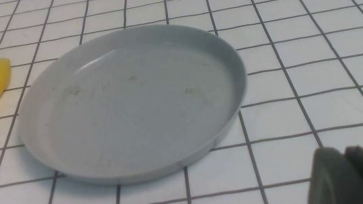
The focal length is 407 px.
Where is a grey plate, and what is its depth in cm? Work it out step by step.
Location: (133, 102)
Endpoints: (19, 136), (247, 75)
Size in the image = √((247 − 19)² + (136 − 75)²) = 236 px
Physical size ≈ 18.8 cm
Depth = focal length × physical size ÷ size in the image = 407 × 18.8 ÷ 236 = 32.4 cm
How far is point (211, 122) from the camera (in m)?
0.320
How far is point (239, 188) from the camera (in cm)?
27.4
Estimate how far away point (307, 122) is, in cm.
31.0
